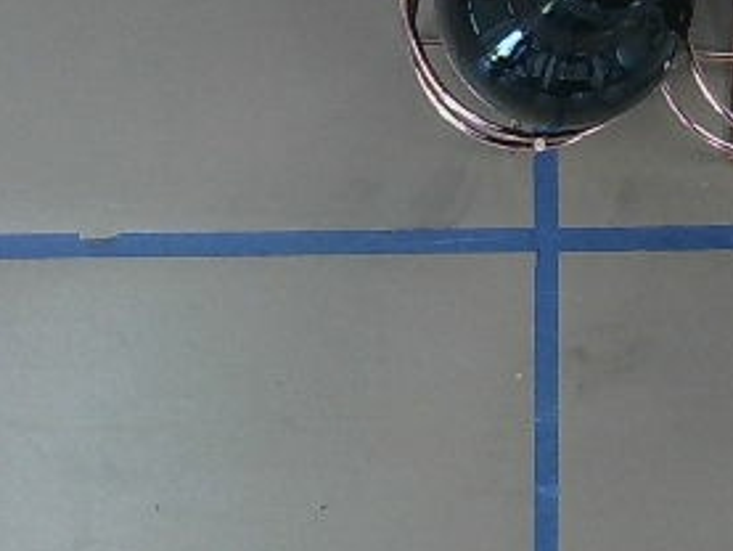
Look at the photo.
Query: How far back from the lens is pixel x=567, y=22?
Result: About 11.7 in.
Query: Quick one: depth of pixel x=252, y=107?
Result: About 19.7 in.
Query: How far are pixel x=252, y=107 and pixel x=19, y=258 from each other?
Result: About 4.5 in.
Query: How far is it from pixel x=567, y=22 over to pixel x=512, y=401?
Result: About 9.1 in.
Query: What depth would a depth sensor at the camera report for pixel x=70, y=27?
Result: About 19.9 in.
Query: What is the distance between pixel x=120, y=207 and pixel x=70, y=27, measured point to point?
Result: About 2.9 in.
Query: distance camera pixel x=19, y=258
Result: About 20.1 in.
